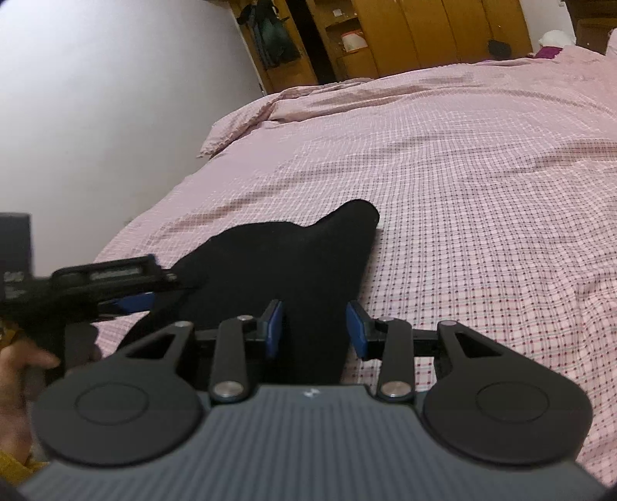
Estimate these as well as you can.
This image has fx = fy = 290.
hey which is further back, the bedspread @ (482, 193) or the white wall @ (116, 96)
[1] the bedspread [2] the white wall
2
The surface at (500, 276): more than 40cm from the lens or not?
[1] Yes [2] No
2
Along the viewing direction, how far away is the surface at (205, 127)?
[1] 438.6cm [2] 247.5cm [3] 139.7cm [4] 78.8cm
2
